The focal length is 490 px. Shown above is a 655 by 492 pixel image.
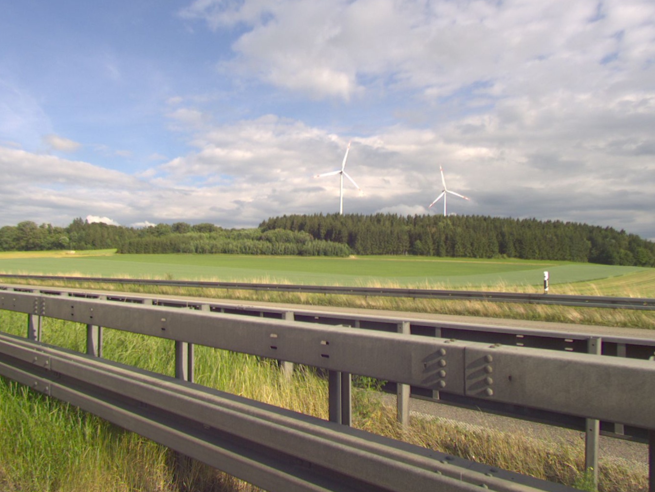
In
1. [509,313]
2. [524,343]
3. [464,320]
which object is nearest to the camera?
[524,343]

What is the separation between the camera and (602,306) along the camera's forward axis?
13.9 metres

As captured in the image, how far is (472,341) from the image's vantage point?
10345 mm

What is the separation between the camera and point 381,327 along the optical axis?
12.3m

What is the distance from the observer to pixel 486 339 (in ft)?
34.7

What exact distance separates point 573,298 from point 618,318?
1.18 metres

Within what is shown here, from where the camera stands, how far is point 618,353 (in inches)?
355

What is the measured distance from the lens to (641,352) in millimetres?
8982

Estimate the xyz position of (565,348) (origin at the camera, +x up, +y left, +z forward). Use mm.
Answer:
(-1883, -4484, 9529)

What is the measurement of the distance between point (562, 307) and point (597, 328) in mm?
2281

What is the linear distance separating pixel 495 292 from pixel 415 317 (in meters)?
3.98

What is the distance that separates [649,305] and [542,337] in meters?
4.54

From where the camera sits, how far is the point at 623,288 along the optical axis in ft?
45.6

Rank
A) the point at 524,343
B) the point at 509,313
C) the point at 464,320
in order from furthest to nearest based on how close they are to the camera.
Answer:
1. the point at 509,313
2. the point at 464,320
3. the point at 524,343

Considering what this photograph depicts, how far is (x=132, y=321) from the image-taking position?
13.7m

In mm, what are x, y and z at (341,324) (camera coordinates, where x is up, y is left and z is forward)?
(-2042, -352, 13180)

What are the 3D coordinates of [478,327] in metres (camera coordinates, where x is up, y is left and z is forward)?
(-1.99, -3.76, 12.46)

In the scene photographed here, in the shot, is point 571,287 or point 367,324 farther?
point 571,287

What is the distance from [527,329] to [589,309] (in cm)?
355

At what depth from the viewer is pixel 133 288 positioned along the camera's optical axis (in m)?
28.0

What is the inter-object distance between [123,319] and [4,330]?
28.3ft

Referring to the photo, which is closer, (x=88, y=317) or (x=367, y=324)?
(x=367, y=324)

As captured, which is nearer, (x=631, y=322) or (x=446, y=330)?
(x=446, y=330)
